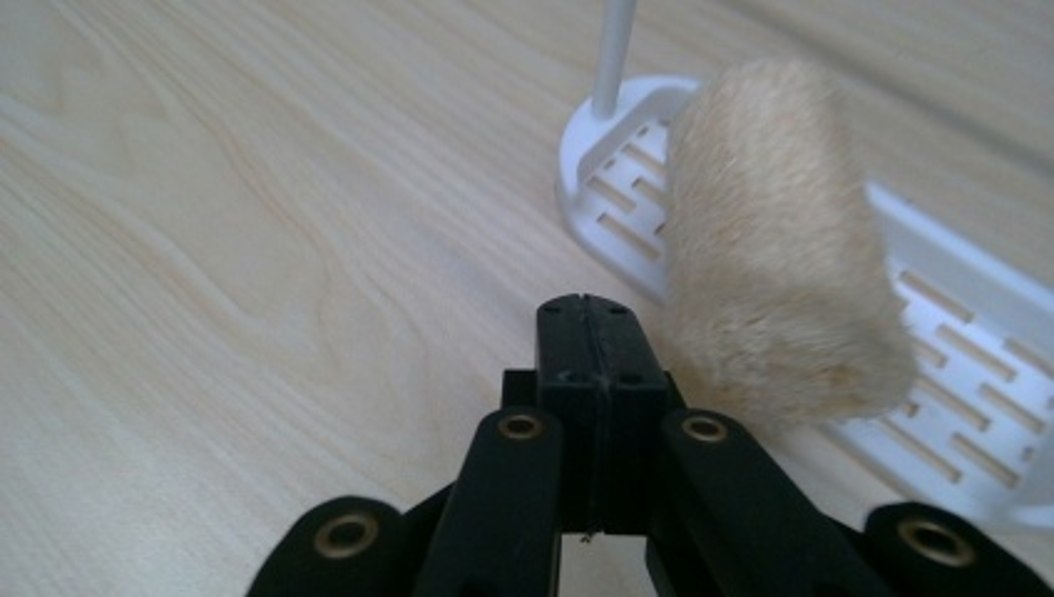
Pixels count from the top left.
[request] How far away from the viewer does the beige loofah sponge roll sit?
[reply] About 10.3 cm.
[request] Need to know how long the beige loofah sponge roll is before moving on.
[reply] About 8.3 cm.
